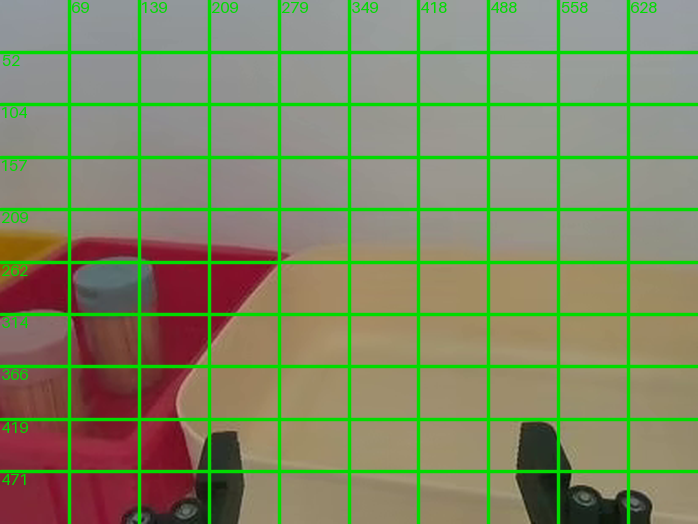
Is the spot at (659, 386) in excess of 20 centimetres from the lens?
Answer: Yes
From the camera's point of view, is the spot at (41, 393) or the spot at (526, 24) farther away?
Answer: spot at (526, 24)
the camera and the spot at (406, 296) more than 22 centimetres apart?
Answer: Yes
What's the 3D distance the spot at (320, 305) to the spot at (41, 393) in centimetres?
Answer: 18.3
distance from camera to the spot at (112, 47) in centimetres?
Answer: 48.0
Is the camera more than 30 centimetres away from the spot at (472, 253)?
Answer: Yes
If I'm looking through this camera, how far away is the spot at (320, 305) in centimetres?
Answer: 44.3
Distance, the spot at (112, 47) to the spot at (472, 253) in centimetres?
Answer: 29.3
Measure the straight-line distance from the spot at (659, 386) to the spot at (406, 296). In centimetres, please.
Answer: 16.5
